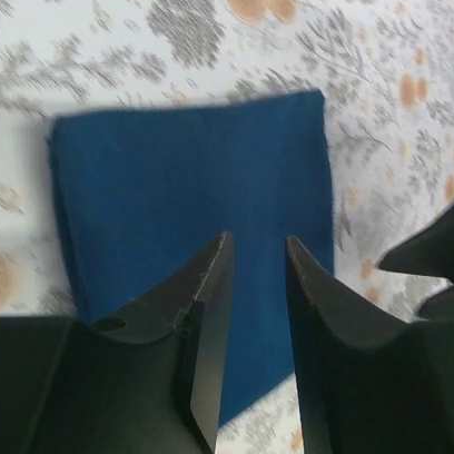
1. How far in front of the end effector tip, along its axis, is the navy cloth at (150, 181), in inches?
3.2
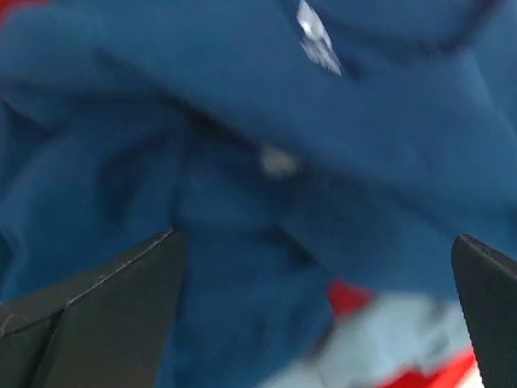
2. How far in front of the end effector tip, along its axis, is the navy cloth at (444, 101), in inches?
1.8
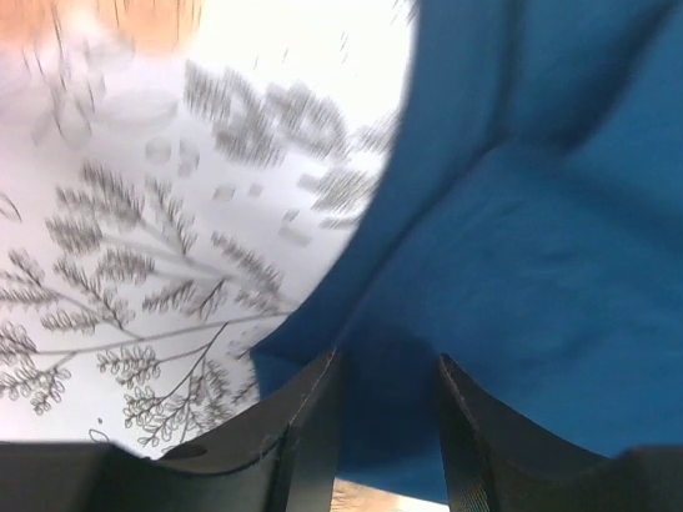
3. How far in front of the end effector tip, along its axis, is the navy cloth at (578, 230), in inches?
1.1
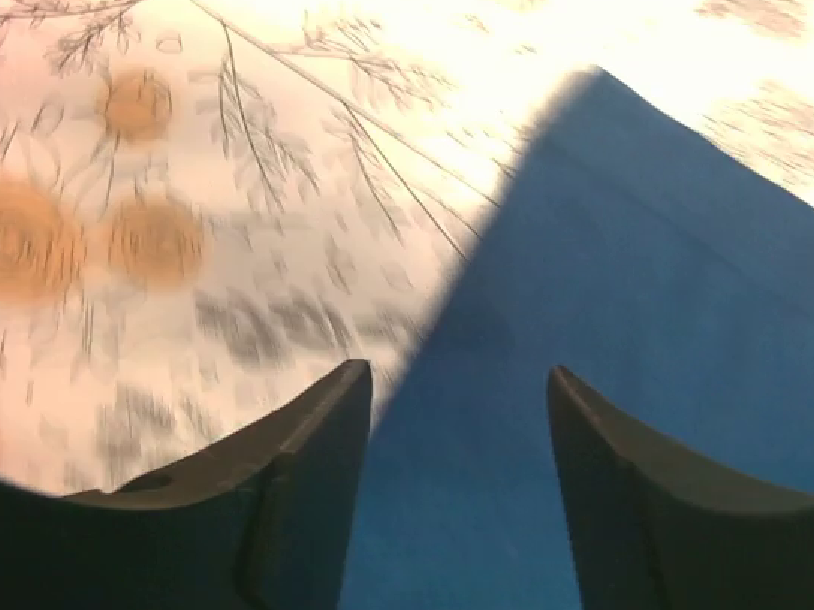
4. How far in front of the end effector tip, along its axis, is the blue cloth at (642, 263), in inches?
1.9
